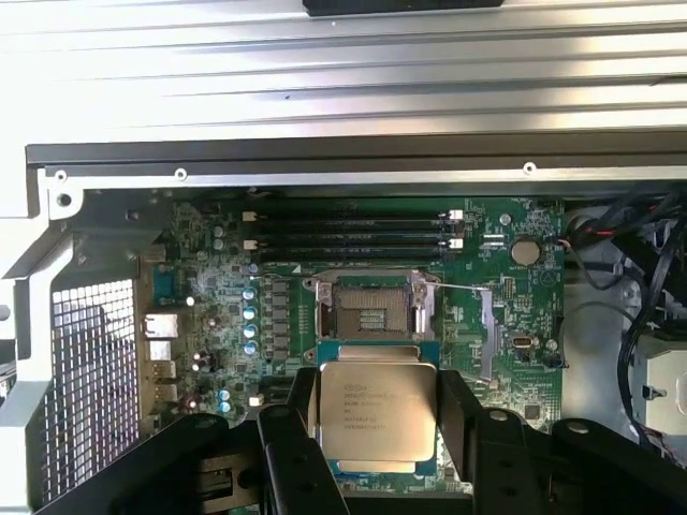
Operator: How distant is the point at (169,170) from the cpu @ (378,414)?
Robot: 12.4 cm
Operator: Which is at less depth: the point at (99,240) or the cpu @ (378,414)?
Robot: the cpu @ (378,414)
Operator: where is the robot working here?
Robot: inside an open computer case
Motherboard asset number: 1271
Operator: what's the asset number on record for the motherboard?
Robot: 1271
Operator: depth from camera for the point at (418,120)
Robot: 16.9 cm
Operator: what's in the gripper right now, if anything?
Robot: a CPU
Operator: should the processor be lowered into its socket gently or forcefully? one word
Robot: gently
